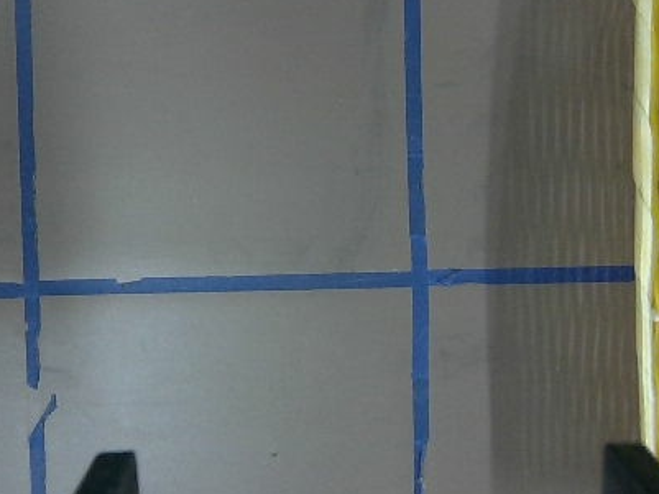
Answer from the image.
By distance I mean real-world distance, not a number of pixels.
Point (579, 133) lies at a distance from point (105, 306) of about 0.31 m.
A string stretched from point (383, 82) to point (612, 38) would measure 0.14 m.
Seen from the camera, point (579, 133) lies at a depth of 0.46 m.
